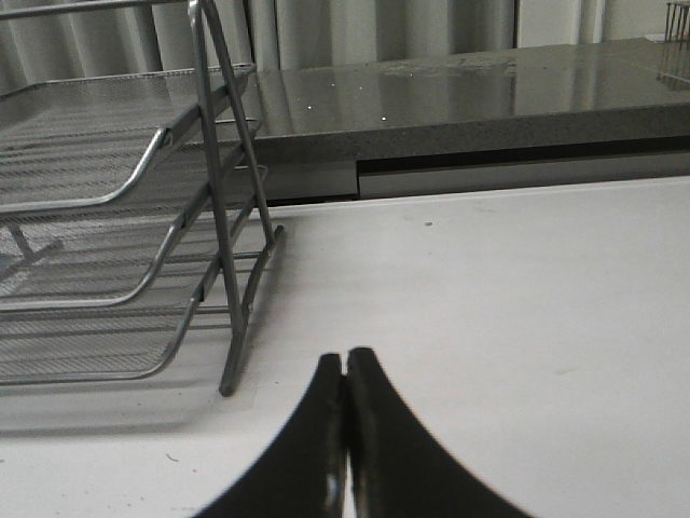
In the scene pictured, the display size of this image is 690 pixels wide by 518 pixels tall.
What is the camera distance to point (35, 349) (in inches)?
18.16

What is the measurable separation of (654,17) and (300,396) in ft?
3.906

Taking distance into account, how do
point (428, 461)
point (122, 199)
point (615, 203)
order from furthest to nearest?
point (615, 203) > point (122, 199) > point (428, 461)

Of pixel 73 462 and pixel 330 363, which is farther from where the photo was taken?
pixel 73 462

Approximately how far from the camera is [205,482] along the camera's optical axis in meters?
0.325

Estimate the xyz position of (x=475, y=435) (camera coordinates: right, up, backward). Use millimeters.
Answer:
(84, -118, -335)

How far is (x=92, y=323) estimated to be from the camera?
0.487 meters

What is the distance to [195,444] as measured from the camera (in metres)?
0.353

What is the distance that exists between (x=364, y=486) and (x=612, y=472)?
0.290 m

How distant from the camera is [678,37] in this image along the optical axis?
3.546 ft

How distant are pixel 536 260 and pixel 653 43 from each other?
2.662 ft

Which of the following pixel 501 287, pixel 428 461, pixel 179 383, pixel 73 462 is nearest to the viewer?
pixel 428 461

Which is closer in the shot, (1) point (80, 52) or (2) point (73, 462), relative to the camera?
(2) point (73, 462)

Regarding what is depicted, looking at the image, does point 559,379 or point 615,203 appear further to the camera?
point 615,203

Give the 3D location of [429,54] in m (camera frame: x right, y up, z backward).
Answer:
(0.203, 0.442, -1.228)

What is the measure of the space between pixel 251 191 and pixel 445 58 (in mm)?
735

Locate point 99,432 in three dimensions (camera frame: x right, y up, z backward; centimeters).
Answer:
(-16.8, -12.9, -37.1)

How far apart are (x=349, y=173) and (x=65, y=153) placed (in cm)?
35.0

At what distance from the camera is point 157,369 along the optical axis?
35.3 cm

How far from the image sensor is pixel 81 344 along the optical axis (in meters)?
0.456

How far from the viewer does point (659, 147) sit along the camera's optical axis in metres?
0.661

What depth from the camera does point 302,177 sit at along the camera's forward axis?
69.2 centimetres

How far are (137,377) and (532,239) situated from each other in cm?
40.5
